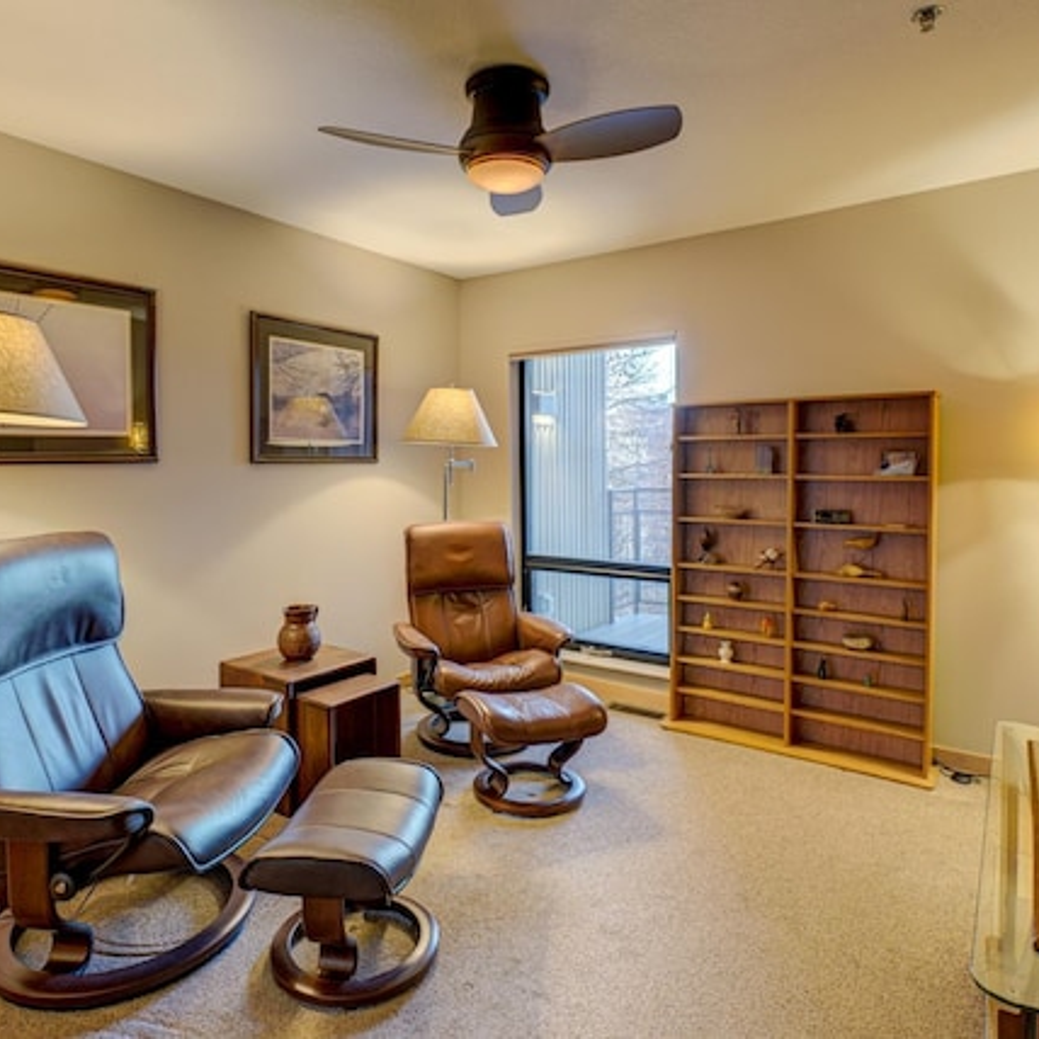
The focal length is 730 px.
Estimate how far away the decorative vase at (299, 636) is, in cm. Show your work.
Edge pixels: (299, 603), (299, 662)
Real span ≈ 24.8 cm
Span in the image = 662 − 603 = 59 px
Distance from the camera = focal length × real span / span in the image = 730 × 24.8 / 59 = 306.8 cm
